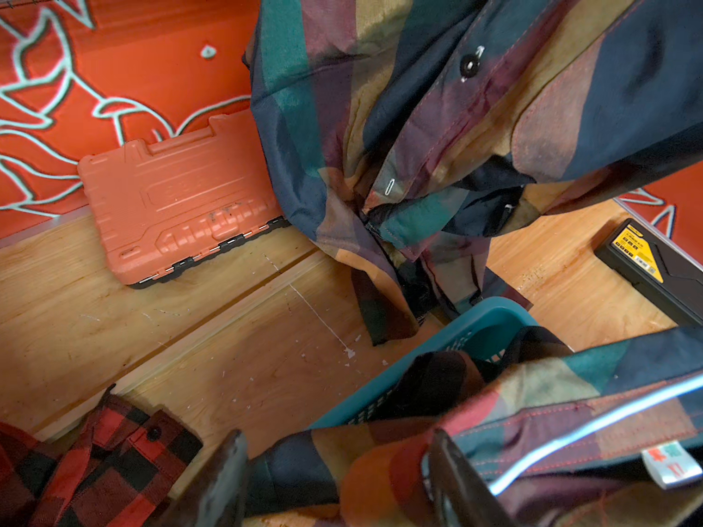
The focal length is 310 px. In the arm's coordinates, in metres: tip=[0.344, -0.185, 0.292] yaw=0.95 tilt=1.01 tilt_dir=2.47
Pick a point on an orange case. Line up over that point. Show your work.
Orange case: pixel (180, 201)
Where the gripper would land: (319, 460)
Error right in the picture: about -0.188 m
Error up in the picture: about 0.268 m
Picture right, in the arm's axes = (cos(yaw), sin(yaw)) = (cos(0.95), sin(0.95)) = (0.582, 0.813)
Picture up, in the arm's axes = (-sin(yaw), cos(yaw)) = (-0.813, 0.582)
Move = error right * picture right + error up * picture up = -0.188 * (0.582, 0.813) + 0.268 * (-0.813, 0.582) = (-0.327, 0.003) m
New position = tip + move = (0.344, -0.185) + (-0.327, 0.003) = (0.017, -0.182) m
Distance to move = sqrt((-0.327)^2 + 0.003^2) = 0.327 m
Lined up before moving (within 0.02 m)? 0.327 >= 0.02, so no
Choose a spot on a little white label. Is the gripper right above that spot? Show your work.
Little white label: pixel (669, 468)
Where the gripper would land: (319, 460)
Error right in the picture: about 0.133 m
Error up in the picture: about -0.007 m
Picture right, in the arm's axes = (cos(yaw), sin(yaw)) = (cos(0.95), sin(0.95)) = (0.582, 0.813)
Picture up, in the arm's axes = (-sin(yaw), cos(yaw)) = (-0.813, 0.582)
Move = error right * picture right + error up * picture up = 0.133 * (0.582, 0.813) + (-0.007) * (-0.813, 0.582) = (0.083, 0.104) m
New position = tip + move = (0.344, -0.185) + (0.083, 0.104) = (0.427, -0.081) m
Distance to move = sqrt(0.083^2 + 0.104^2) = 0.133 m
Lined up (within 0.02 m)? 0.133 >= 0.02, so no
